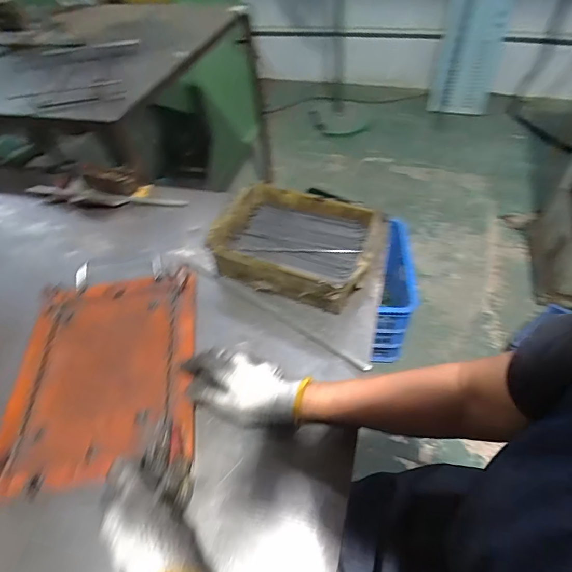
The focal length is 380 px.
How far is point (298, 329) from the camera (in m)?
0.58
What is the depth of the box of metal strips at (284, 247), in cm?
62.6
